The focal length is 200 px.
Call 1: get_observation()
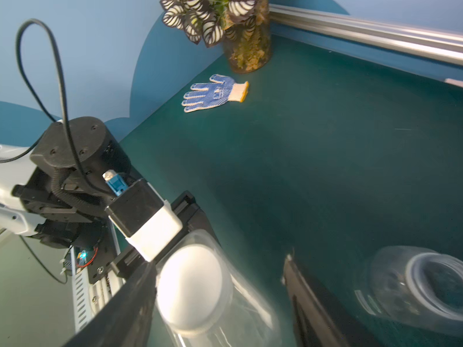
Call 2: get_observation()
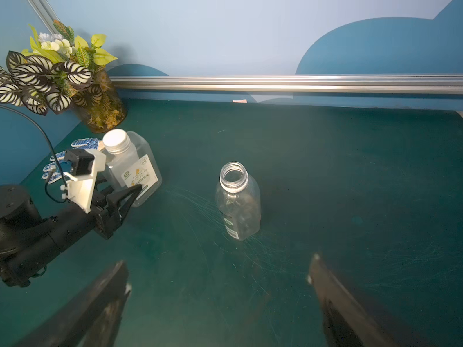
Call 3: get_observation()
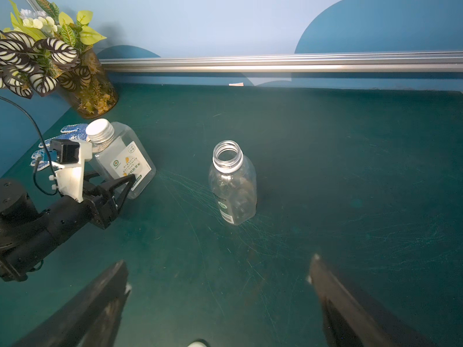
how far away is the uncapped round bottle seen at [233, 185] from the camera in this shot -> approximately 10.7 inches
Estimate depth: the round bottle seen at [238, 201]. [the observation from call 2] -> approximately 11.4 inches
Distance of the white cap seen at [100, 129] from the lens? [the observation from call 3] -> approximately 12.4 inches
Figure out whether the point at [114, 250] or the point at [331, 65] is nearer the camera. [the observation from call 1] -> the point at [114, 250]
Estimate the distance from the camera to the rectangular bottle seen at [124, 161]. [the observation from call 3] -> approximately 14.2 inches
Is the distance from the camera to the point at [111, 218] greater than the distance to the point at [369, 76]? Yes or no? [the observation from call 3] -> no
